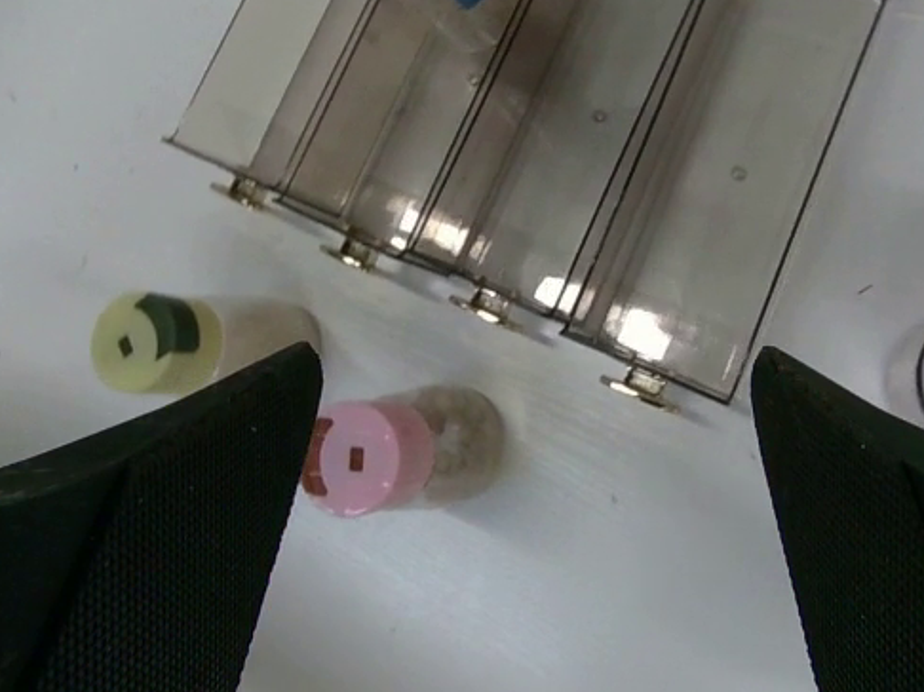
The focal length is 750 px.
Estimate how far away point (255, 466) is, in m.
0.118
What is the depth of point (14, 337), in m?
0.487
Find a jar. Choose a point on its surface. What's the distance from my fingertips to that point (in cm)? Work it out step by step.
Where the fingertips would meet: at (532, 358), depth ~ 14.9 cm
Jar: at (413, 449), depth ~ 30.5 cm
Forward = object depth - fingertip depth = 30.5 - 14.9 = 15.6 cm
Right of the fingertips ~ -5.5 cm
Down from the fingertips ~ 5.7 cm
Total distance = sqrt(forward**2 + right**2 + down**2) = sqrt(15.6**2 + (-5.5)**2 + 5.7**2) = 17.5 cm
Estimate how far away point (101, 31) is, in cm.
51.4
